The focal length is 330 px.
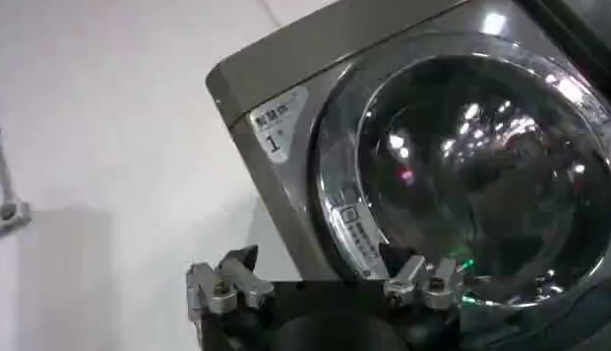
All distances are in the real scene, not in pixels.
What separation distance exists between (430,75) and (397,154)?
16.1 centimetres

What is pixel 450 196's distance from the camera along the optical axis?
0.627m

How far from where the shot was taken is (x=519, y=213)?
59.4 centimetres

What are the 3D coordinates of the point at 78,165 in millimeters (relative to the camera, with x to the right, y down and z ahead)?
(-966, -42, 1374)

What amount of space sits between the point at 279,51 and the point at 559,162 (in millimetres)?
578

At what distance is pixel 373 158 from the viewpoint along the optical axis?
23.80 inches

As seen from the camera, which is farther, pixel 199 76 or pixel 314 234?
pixel 199 76

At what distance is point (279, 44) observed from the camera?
68.5cm

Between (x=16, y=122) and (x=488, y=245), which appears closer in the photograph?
(x=488, y=245)

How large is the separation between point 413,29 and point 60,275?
4.822 feet

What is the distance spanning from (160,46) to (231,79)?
1152mm

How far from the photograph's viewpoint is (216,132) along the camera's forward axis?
4.658 ft

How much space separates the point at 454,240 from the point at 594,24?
546 millimetres

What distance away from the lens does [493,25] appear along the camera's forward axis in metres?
0.722

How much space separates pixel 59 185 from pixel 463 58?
60.56 inches

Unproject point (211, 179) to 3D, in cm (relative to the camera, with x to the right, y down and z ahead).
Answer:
(-39.2, 1.6, 135.3)

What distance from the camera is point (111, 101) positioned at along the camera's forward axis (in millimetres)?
1471

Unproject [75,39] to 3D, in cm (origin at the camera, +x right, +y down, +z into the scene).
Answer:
(-112.2, -66.2, 157.9)

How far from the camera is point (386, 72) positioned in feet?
1.939

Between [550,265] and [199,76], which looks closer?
[550,265]

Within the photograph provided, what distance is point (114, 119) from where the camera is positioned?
1442mm
